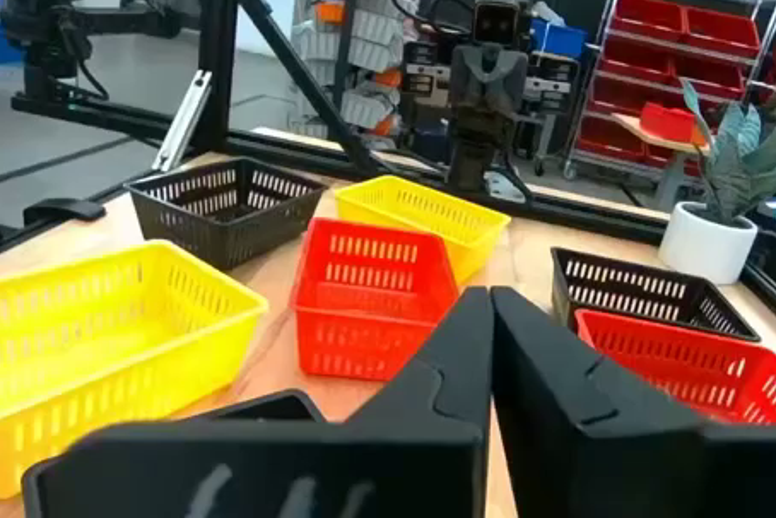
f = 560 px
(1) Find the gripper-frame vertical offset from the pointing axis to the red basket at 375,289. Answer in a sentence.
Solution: The TCP, moving up or down in gripper coordinates to center on the red basket at 375,289, needs to go 17.4 cm down.
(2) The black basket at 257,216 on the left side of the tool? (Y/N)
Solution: Y
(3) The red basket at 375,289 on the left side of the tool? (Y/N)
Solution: Y
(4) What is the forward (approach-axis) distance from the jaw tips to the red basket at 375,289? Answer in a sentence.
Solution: The forward distance from the fingertips along the approach axis to the red basket at 375,289 is 33.1 cm.
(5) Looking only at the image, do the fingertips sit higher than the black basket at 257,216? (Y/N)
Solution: N.
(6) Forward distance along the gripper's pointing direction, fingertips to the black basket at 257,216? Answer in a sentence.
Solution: Along the tool axis, the black basket at 257,216 sits beyond the tool tip by 33.6 cm.
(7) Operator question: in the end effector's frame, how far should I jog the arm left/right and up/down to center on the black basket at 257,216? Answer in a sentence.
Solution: To center the black basket at 257,216 on the tool axis, the gripper moves 15.7 cm to the left and 10.8 cm down.
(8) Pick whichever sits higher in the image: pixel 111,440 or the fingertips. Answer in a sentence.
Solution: The fingertips are higher in the image.
